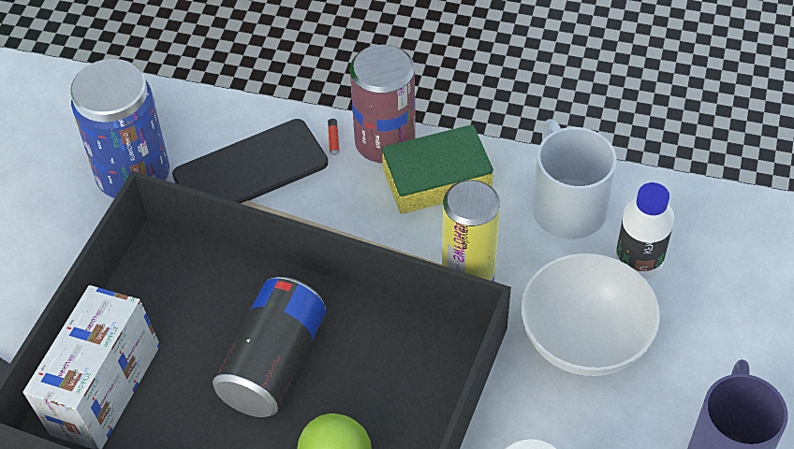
The phone near (256, 164) to the sponge near (433, 166), how far? Give it in meters. -> about 0.19 metres
Which is further off, the can near (471, 228) or the phone near (256, 164)? -> the phone
Which would the camera see as farther away: the point at (608, 128) or the bowl near (590, 313)? -> the point at (608, 128)
What depth would a depth sensor at the camera report for the sponge near (433, 166)? Give it in meters. -> about 1.40 metres
Seen from the camera, which is farther off, the point at (316, 67) or the point at (386, 368)? -> the point at (316, 67)
From where the camera is, is the point at (437, 118) the more distant one compared to the point at (380, 285)? Answer yes or no. -> yes
